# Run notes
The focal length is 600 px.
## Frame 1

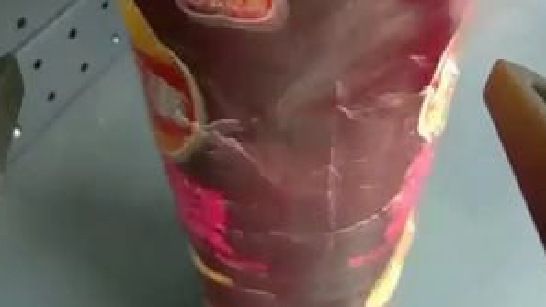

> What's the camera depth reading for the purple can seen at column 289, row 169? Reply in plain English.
Approximately 10.6 cm.
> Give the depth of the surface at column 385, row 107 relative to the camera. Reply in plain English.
The surface at column 385, row 107 sits about 9.6 cm away.
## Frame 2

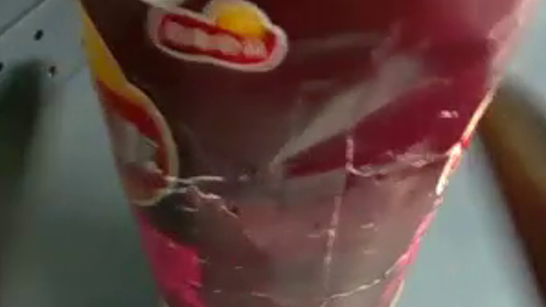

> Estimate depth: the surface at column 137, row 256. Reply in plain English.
25.0 cm.
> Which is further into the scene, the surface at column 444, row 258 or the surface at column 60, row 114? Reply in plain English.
It would be the surface at column 60, row 114.
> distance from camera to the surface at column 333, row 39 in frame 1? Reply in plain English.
Estimated at 8.3 cm.
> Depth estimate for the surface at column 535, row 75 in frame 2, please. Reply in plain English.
Depth: 31.2 cm.
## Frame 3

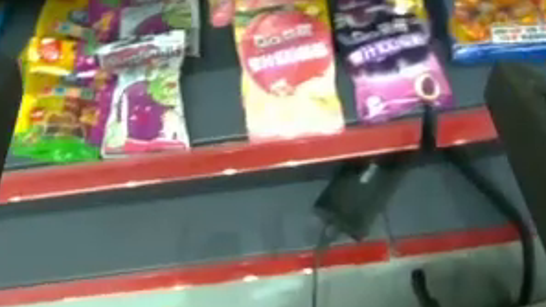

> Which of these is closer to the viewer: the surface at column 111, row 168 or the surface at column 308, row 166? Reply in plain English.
The closer one is the surface at column 111, row 168.
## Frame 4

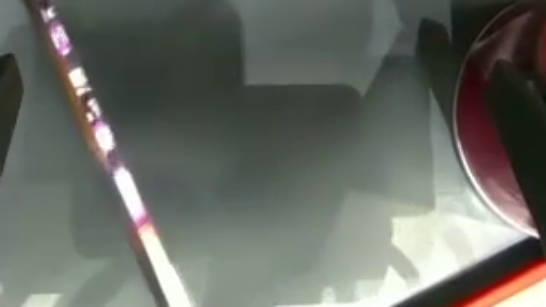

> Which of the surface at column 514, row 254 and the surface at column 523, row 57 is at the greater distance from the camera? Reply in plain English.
The surface at column 514, row 254, I'd say.
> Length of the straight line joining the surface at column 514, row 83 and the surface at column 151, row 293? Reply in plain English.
9.8 cm or so.
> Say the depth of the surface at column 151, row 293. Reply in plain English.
15.4 cm from the camera.
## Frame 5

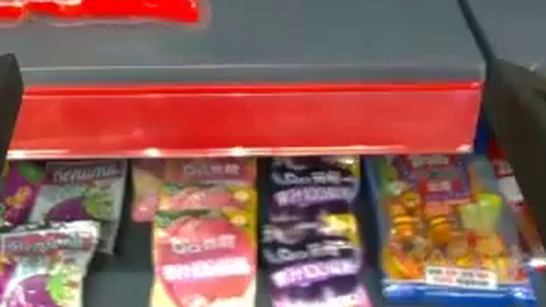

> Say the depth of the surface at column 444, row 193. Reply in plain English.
Approximately 73.2 cm.
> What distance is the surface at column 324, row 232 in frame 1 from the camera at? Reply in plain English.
Maybe 12.3 cm.
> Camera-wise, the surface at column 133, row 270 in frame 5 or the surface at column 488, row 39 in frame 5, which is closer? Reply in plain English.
It's the surface at column 488, row 39 in frame 5.
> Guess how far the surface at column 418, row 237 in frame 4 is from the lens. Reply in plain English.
16.5 cm or so.
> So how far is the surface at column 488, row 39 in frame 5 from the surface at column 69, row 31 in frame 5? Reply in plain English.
Around 23.0 cm.
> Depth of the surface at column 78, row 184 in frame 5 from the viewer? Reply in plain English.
The camera is 72.3 cm from the surface at column 78, row 184 in frame 5.
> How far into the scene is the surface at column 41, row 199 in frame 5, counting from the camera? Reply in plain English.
About 70.5 cm from the camera.
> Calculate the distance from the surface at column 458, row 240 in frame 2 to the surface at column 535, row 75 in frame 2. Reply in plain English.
Straight line: 10.7 cm.
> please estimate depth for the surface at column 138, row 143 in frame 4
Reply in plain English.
Looks like 15.4 cm.
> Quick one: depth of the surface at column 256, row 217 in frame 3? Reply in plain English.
105.1 cm, roughly.
